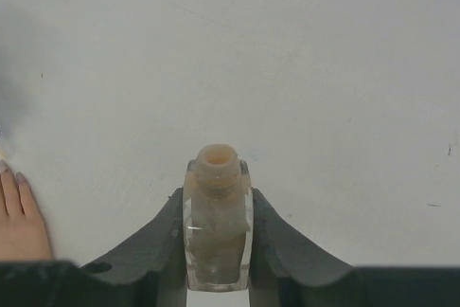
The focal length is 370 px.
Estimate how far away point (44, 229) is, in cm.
43.8
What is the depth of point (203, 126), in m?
0.464
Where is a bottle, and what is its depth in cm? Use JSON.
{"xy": [218, 195], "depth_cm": 10.9}
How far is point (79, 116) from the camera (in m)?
0.487
